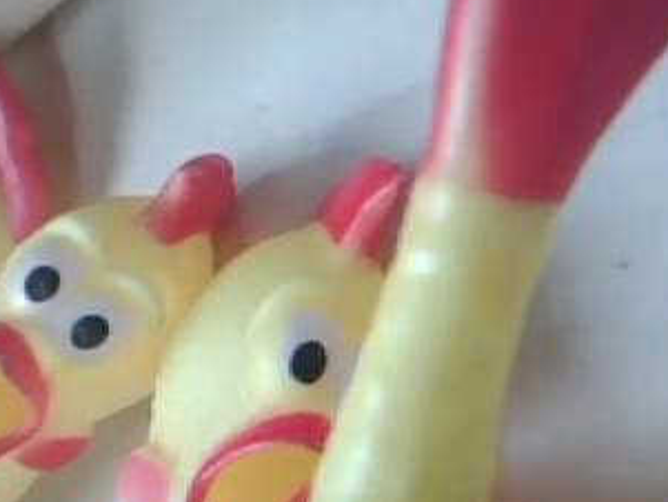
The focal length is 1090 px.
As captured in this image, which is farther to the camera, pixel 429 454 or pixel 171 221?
pixel 171 221

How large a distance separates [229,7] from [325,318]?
0.080 m

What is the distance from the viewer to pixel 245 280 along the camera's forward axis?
7.17 inches

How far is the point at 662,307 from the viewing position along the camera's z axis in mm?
168

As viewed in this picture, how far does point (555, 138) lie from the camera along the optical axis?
0.305 feet

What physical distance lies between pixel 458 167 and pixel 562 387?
3.69 inches

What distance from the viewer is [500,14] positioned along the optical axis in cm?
9.0

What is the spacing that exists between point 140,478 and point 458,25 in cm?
11.9

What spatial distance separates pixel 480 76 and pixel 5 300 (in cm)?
12.2

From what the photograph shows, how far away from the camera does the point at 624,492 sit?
174 millimetres

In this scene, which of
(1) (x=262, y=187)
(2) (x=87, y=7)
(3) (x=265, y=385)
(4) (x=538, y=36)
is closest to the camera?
(4) (x=538, y=36)

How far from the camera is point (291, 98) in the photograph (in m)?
0.211

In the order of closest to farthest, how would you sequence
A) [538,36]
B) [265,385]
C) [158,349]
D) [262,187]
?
[538,36], [265,385], [158,349], [262,187]

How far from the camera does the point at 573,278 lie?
0.581ft

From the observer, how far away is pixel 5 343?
18.8 cm

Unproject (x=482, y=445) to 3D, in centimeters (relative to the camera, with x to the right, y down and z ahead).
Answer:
(1.3, 1.8, 9.8)

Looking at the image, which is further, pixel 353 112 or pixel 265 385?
pixel 353 112

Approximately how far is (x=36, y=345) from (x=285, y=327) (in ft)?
0.152

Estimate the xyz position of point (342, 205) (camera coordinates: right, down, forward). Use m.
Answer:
(0.002, -0.008, 0.182)

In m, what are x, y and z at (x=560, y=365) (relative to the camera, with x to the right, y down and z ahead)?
(0.038, 0.019, 0.179)

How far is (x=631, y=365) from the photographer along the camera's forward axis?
17.2 centimetres

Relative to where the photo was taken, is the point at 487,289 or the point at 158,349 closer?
the point at 487,289
